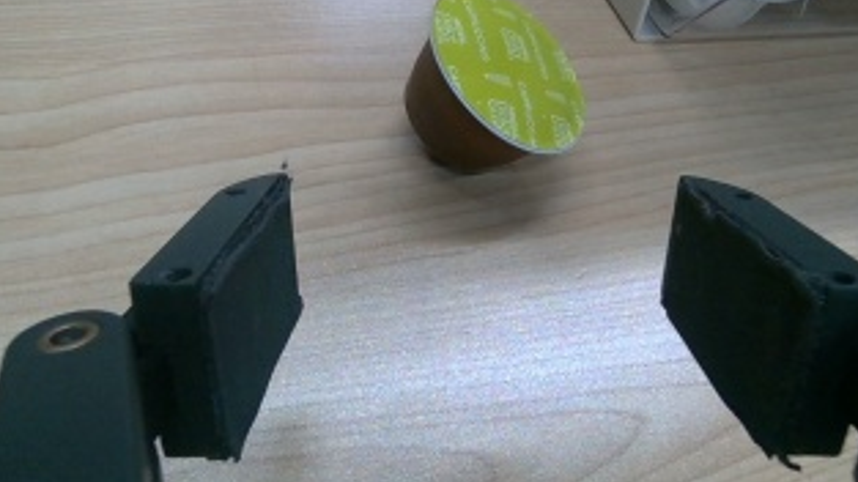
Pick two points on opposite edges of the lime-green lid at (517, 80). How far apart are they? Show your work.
True size ≈ 5.1 cm
Edges: (439, 2), (575, 138)
Size in the image = √((575 - 439)² + (138 - 2)²) = 192 px
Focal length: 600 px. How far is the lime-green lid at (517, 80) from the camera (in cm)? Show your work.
Depth = focal length × true size / size in the image = 600 × 5.1 / 192 = 15.9 cm
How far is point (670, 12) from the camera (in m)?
0.23
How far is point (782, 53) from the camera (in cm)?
24.9
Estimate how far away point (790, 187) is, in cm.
20.3
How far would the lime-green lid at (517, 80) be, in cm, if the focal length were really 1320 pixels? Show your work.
Depth = focal length × true size / size in the image = 1320 × 5.1 / 192 = 35.1 cm
